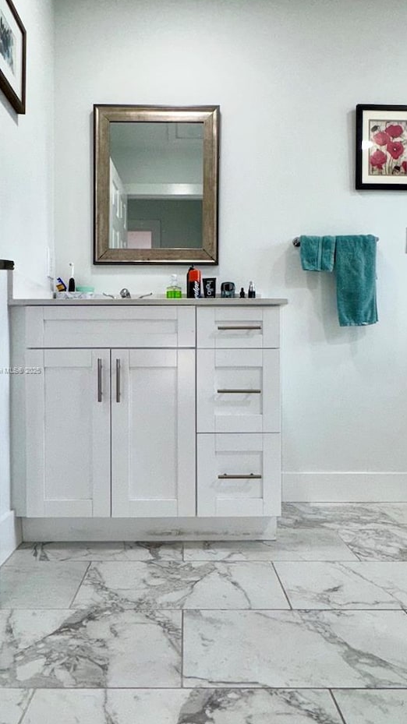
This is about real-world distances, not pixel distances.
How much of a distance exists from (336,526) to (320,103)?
191 centimetres

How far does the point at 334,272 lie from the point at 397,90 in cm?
92

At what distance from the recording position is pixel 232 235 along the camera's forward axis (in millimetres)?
2465

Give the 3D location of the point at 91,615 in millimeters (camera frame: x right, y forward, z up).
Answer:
(-290, 1336, -657)

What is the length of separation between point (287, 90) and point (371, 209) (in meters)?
0.68

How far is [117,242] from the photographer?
2.41 meters

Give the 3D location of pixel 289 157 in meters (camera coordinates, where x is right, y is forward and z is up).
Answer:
(0.40, 2.48, 0.95)

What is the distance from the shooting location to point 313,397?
2502mm

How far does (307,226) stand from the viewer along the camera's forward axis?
2491mm

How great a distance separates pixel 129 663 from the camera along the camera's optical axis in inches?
44.2

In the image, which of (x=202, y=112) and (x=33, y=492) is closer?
(x=33, y=492)

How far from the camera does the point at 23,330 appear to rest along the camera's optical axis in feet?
6.03

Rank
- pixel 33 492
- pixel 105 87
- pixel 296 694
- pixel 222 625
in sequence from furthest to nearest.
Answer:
pixel 105 87
pixel 33 492
pixel 222 625
pixel 296 694

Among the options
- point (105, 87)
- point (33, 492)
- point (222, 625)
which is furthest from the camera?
point (105, 87)

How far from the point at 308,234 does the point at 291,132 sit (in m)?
0.48

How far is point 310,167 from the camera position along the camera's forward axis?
8.15 ft

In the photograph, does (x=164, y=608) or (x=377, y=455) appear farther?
(x=377, y=455)

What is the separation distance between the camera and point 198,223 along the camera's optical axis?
2424 mm

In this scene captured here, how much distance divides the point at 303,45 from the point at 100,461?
6.91 ft

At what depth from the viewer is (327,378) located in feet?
8.23

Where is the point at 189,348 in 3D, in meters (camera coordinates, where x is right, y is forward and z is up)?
(-0.05, 1.87, 0.05)

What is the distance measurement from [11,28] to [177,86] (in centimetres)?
84
